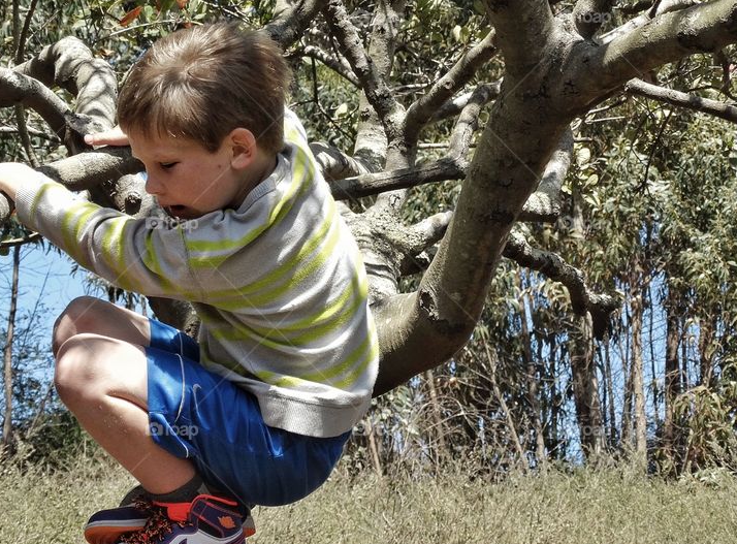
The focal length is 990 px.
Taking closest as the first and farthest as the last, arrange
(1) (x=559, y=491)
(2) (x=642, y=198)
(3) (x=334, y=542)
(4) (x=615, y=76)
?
(4) (x=615, y=76)
(3) (x=334, y=542)
(1) (x=559, y=491)
(2) (x=642, y=198)

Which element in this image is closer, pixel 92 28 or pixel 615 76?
pixel 615 76

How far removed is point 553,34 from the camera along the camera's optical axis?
5.77 feet

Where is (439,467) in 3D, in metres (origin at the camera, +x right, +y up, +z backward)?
(0.50, -1.38, -6.99)

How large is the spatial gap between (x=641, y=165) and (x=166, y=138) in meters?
8.24

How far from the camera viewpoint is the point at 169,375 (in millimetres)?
1665

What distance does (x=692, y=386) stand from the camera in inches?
395

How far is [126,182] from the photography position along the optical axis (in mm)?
2531

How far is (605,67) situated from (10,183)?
1.11 meters

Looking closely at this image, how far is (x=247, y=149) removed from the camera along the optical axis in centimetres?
175

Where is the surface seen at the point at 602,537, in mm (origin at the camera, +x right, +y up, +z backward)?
(1361, -1545, -5759)

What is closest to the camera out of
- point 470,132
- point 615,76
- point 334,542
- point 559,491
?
point 615,76

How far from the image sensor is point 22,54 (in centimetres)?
396

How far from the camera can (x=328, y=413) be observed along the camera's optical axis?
5.88ft

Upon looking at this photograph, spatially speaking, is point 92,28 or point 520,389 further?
point 520,389

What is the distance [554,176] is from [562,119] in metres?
1.68

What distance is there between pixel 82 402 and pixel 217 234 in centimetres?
36

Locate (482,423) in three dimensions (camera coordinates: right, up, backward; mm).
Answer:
(1080, -1438, -9367)

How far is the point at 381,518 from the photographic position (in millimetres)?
5961

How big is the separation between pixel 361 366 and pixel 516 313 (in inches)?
342

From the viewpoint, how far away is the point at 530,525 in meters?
5.34

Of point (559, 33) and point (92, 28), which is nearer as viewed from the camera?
point (559, 33)

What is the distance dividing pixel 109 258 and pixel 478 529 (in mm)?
4068
